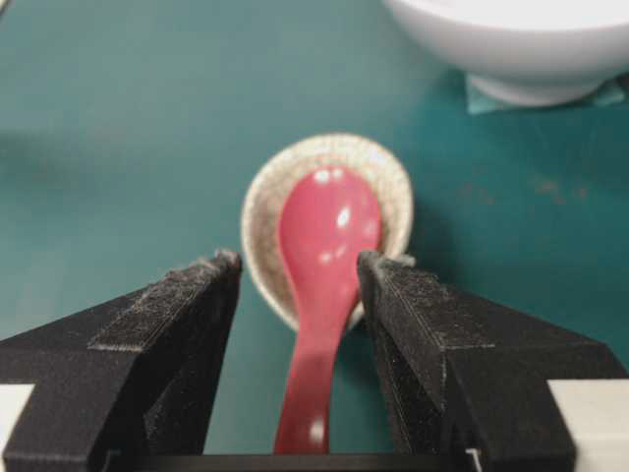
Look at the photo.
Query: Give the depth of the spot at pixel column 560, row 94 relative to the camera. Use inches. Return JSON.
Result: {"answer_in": 10.6}
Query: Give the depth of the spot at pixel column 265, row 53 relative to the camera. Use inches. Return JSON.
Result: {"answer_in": 13.3}
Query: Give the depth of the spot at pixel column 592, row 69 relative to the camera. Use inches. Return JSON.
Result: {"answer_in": 8.7}
